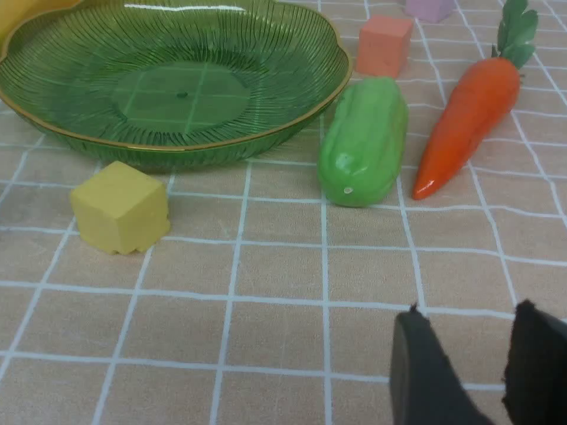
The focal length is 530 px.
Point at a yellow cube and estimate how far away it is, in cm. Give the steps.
Pixel: (120, 208)
Endpoints: (74, 213), (166, 202)
Size in the image = √((166 - 74)² + (213 - 202)²) = 93 px
Real size ≈ 4.8 cm
Distance = focal length · real size / size in the image = 530 · 4.8 / 93 = 27.4 cm
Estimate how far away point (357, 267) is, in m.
0.289
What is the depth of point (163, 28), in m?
0.468
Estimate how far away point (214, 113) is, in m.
0.398
